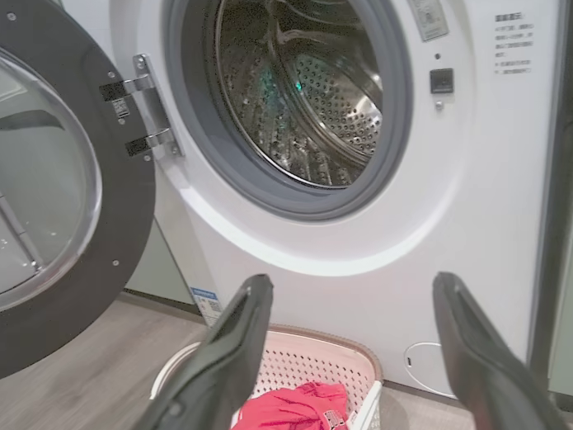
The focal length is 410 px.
Operator: How far off is point column 310, row 244 from whoever took this picture? Reply in plain English.
Robot: From the viewpoint of this photo, point column 310, row 244 is 60.7 cm away.
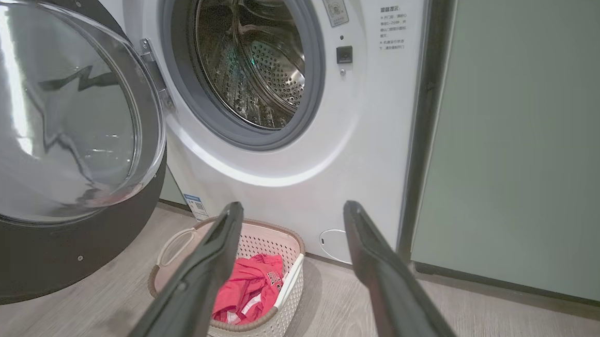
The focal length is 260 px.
Operator: How far off is point column 485, row 180 from whoever took this picture? Reply in plain English.
Robot: From the viewpoint of this photo, point column 485, row 180 is 39.2 cm away.
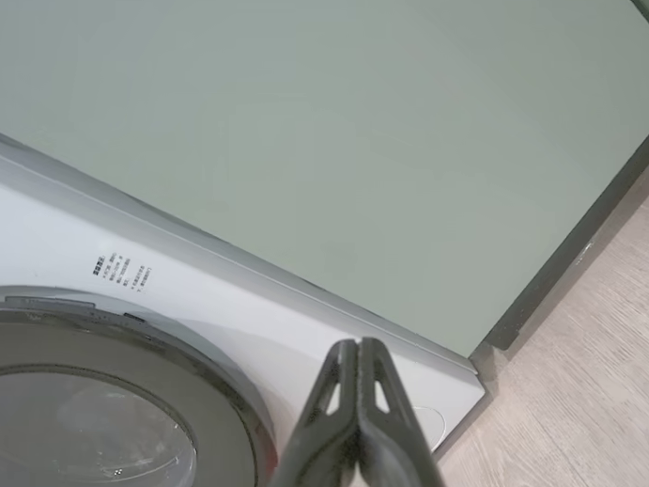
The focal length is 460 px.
Operator: How far off is point column 538, row 322 from whoever took this picture? Reply in plain English.
Robot: From the viewpoint of this photo, point column 538, row 322 is 65.8 cm away.
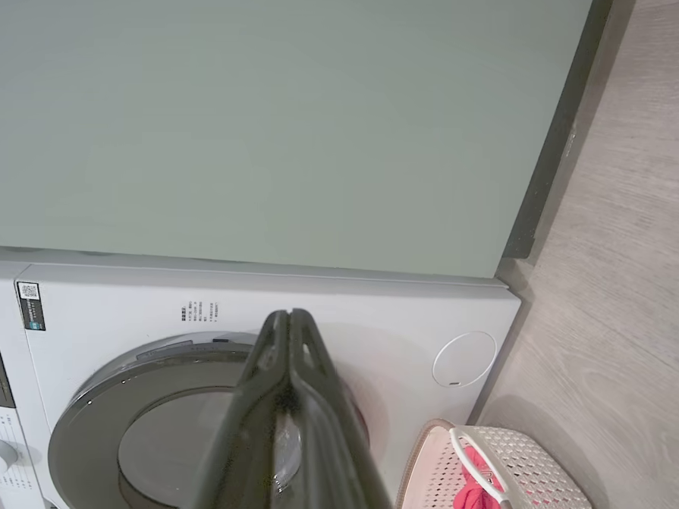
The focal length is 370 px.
Operator: How far off is point column 28, row 190 from whoever took this picture? Reply in plain English.
Robot: From the viewpoint of this photo, point column 28, row 190 is 38.7 cm away.
